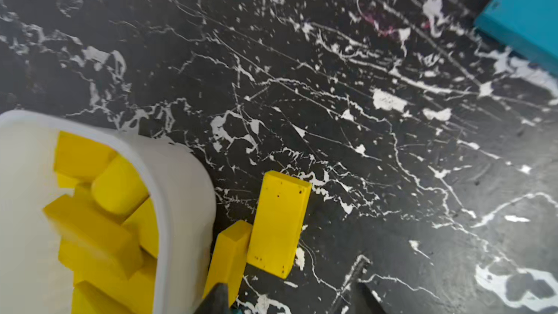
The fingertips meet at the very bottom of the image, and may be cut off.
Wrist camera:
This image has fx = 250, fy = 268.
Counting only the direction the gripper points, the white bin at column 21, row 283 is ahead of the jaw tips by 2.7 inches.
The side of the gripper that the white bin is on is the left.
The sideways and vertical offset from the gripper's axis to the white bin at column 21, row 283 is 8.2 inches left and 3.3 inches down.
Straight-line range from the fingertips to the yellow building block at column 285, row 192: 2.7 inches.
